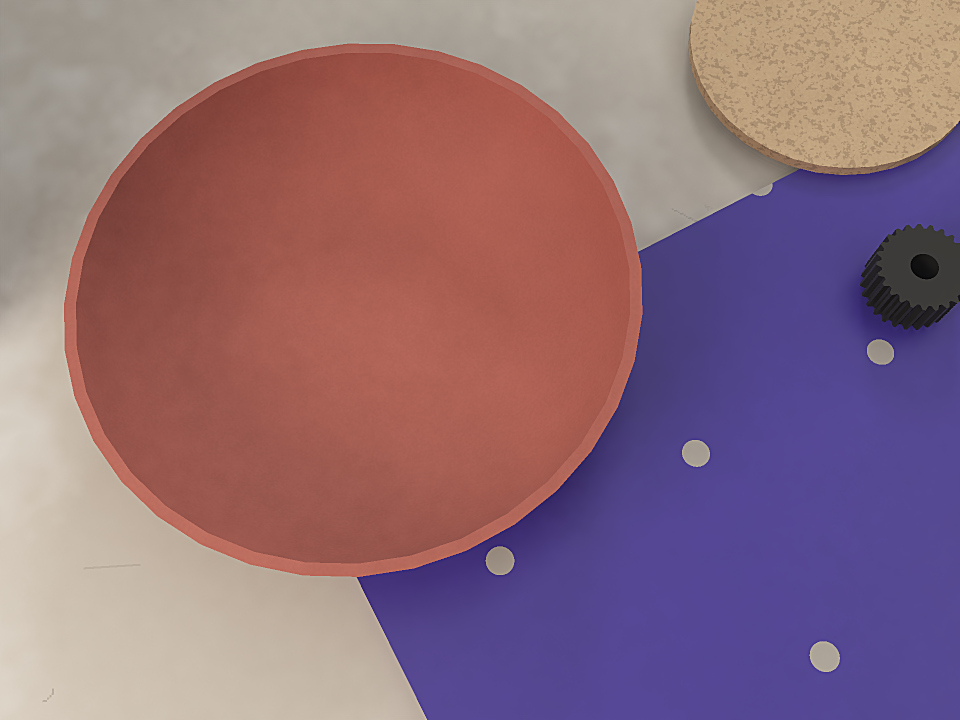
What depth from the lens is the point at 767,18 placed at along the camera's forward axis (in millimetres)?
327

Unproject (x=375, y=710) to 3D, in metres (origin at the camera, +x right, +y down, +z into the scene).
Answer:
(-0.026, 0.088, 0.267)

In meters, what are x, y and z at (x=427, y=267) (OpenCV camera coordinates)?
(-0.015, -0.026, 0.301)

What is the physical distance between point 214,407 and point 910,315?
0.623ft

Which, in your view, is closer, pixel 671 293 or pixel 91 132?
pixel 671 293

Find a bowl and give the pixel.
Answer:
[353, 310]

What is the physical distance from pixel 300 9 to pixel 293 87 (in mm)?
59

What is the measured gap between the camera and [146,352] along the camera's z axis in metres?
0.281

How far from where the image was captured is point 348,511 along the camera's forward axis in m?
0.270

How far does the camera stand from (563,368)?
279mm

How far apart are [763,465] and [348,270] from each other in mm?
126

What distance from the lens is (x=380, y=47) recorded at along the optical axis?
0.952 ft

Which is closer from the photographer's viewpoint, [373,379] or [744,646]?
[744,646]

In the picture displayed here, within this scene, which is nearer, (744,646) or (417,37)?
(744,646)

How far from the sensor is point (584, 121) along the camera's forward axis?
32.4 centimetres

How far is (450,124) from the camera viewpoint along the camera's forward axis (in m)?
0.299

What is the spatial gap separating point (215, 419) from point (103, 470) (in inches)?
1.42

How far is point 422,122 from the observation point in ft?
0.988
